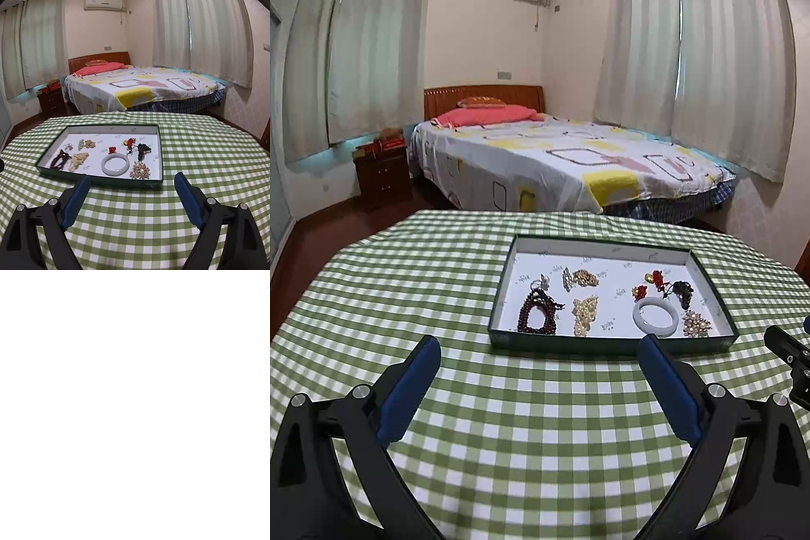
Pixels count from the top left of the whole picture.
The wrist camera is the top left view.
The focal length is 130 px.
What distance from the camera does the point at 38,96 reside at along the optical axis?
1.61 metres

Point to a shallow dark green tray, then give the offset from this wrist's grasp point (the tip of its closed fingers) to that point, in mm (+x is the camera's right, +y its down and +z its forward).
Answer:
[102,182], offset (-65, 53, 118)

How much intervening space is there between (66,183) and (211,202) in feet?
0.98

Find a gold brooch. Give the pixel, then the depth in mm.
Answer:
(140, 170), 271 mm

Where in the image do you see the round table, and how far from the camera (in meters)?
(218, 166), 0.280 meters

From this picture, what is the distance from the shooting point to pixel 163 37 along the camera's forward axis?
5.155ft

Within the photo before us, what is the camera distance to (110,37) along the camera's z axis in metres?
2.19

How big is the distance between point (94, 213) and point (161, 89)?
28.74 inches

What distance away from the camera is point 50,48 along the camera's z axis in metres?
1.52

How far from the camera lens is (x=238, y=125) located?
126.7 centimetres

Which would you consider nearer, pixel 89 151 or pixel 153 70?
pixel 89 151

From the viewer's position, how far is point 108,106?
2.168 ft

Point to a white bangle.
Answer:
(116,164)

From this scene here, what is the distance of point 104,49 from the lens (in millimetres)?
2259

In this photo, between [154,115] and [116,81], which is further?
[116,81]

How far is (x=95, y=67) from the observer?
1921 mm

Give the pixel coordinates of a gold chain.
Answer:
[87, 144]

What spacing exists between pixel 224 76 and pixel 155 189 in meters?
1.61

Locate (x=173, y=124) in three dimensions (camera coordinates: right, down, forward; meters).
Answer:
(0.141, -0.039, 0.455)

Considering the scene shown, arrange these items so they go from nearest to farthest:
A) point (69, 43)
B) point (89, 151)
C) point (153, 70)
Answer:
point (89, 151) < point (153, 70) < point (69, 43)

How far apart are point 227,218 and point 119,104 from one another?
0.61m

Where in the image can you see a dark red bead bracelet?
(61, 159)

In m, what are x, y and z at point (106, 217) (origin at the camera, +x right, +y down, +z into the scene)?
(-0.053, 0.152, 0.195)
